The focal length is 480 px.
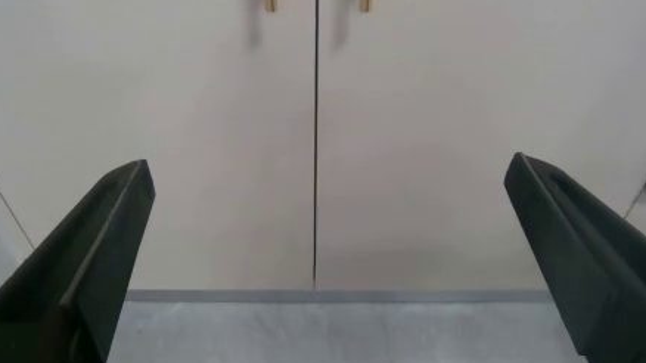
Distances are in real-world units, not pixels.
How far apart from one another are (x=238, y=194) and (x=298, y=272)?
0.17m

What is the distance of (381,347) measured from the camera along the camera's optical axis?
2.445 feet

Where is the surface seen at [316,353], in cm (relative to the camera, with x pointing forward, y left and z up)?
(73.4, 1.2, -26.6)

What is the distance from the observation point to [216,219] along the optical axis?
1.930 feet

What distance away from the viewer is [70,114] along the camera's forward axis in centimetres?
47.5

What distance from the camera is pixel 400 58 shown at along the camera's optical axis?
44.8cm

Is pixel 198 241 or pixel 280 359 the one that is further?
pixel 280 359

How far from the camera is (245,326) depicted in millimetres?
760

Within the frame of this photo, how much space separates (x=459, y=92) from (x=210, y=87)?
0.794 feet

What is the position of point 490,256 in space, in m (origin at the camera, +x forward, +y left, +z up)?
(0.654, -0.223, -0.100)

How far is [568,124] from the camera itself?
0.51 m

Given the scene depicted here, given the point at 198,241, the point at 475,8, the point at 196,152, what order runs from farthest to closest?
the point at 198,241
the point at 196,152
the point at 475,8

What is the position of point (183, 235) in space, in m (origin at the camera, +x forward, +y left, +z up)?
(0.606, 0.181, -0.069)

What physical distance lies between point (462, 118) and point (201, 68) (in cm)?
26.4

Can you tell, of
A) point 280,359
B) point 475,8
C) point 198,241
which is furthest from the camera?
point 280,359

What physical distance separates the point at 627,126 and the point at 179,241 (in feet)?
1.75

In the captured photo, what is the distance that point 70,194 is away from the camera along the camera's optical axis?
552mm

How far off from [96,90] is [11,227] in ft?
0.88

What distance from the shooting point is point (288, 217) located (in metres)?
0.59

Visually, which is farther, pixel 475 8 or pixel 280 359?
pixel 280 359

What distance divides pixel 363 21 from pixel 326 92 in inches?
3.05

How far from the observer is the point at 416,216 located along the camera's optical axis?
0.59 metres

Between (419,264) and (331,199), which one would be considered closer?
(331,199)
